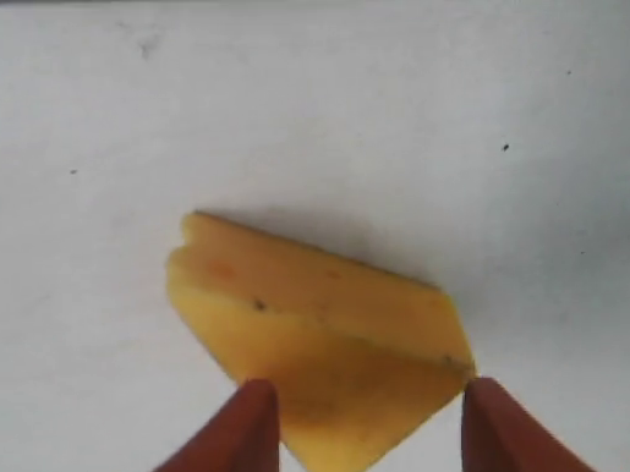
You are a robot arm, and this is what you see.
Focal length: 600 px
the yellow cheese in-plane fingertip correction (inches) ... 0.1 left / 0.5 up
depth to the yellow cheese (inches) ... 4.9
